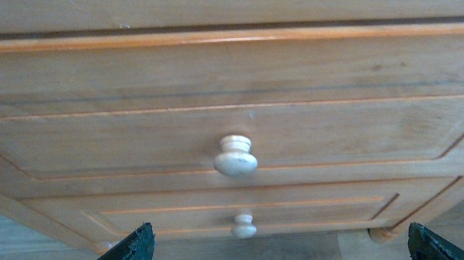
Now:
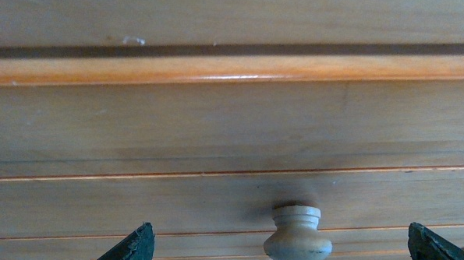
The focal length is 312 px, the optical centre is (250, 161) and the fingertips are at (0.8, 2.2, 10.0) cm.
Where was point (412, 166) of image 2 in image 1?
[293, 100]
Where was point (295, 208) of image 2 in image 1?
[232, 137]
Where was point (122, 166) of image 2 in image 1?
[121, 103]
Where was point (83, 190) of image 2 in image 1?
[98, 124]
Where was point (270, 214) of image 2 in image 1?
[218, 143]
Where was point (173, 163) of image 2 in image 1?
[150, 100]
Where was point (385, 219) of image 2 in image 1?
[304, 153]
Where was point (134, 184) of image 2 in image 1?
[129, 117]
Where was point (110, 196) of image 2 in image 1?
[114, 130]
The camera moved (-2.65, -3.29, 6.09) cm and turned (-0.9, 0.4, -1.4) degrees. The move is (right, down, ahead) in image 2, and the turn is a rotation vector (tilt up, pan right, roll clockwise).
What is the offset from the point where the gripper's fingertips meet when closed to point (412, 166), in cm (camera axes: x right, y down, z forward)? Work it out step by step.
In image 1: (293, 100)
Lens distortion: small
Without the rotation = (293, 100) rotated by (0.9, -0.4, 1.4) degrees = (292, 96)
Parallax in x = 292 - 412 = -120 px
Pixels from centre = 292 - 250 = 42 px
Depth = (focal length × move right - pixels from centre × move ahead) / parallax = (312 × (-2.65) - 42 × 6.09) / (-120) = (-826.8 - 255.78) / (-120) = -1082.58 / (-120) = 9.0 cm
Right of the camera = (x - centre x) × depth / focal length = (412 - 250) × 9.0 / 312 = 4.7 cm
Down from the camera = (y - centre y) × depth / focal length = (166 - 161) × 9.0 / 312 = 0.1 cm
From the fingertips = (right, down, depth) - fingertips = (4.7, 0.1, 9.0) - (0.8, 2.2, 10.0) = (3.9, -2.1, -1.0) cm
If I closed now, would that point be between the fingertips? no
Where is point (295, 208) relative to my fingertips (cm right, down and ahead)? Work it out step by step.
In image 1: (232, 137)
Lens distortion: small
Without the rotation = (232, 137) rotated by (0.9, -0.4, 1.4) degrees = (230, 132)
Parallax in y = 132 - 208 = -76 px
Pixels from centre = 132 - 161 = -29 px
Depth = (focal length × move down - pixels from centre × move ahead) / parallax = (312 × (-3.29) - (-29) × 6.09) / (-76) = (-1026.48 - (-176.61)) / (-76) = -849.87 / (-76) = 11.2 cm
Right of the camera = (x - centre x) × depth / focal length = (295 - 250) × 11.2 / 312 = 1.6 cm
Down from the camera = (y - centre y) × depth / focal length = (208 - 161) × 11.2 / 312 = 1.7 cm
From the fingertips = (right, down, depth) - fingertips = (1.6, 1.7, 11.2) - (0.8, 2.2, 10.0) = (0.8, -0.5, 1.2) cm
If I closed now, would that point be between the fingertips? maybe
